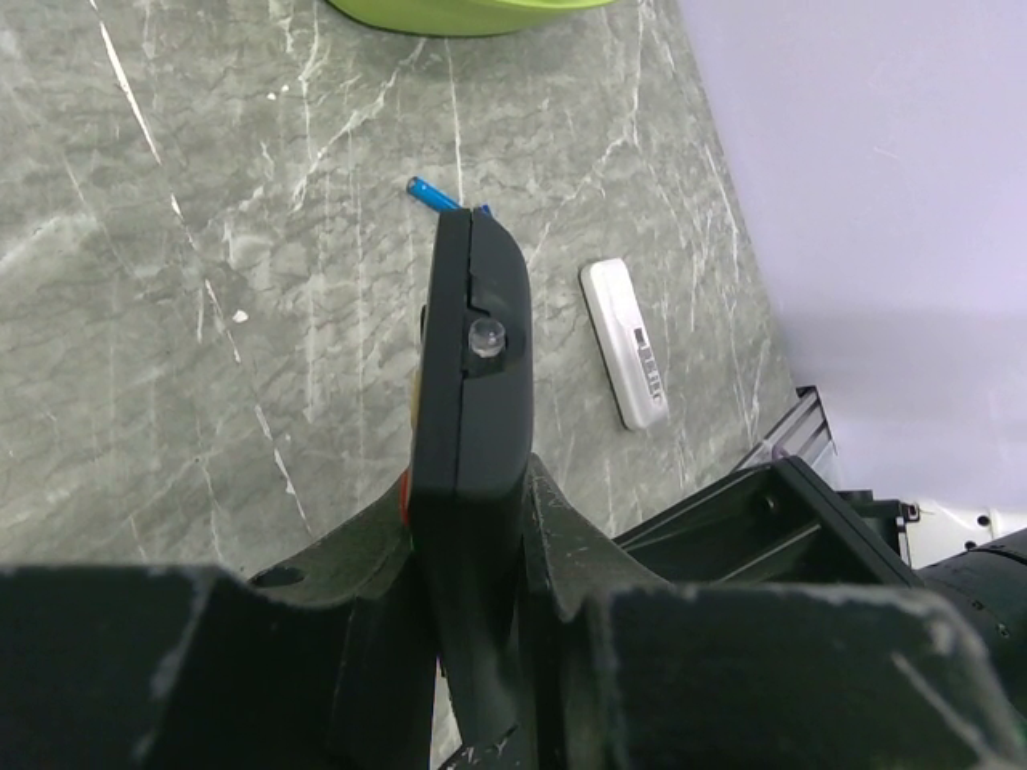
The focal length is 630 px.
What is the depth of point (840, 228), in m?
0.683
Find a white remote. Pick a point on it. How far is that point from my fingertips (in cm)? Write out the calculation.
Where the fingertips would meet: pixel (486, 463), depth ≈ 14.9 cm
White remote: pixel (607, 287), depth ≈ 47.4 cm
Forward = object depth − fingertip depth = 47.4 − 14.9 = 32.5 cm
Right of the fingertips ≈ 7.8 cm
Down from the fingertips ≈ -9.4 cm
Distance = √(forward² + right² + down²) = √(32.5² + 7.8² + (-9.4)²) = 34.7 cm
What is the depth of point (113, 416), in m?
0.254
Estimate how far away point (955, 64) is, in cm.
57.7
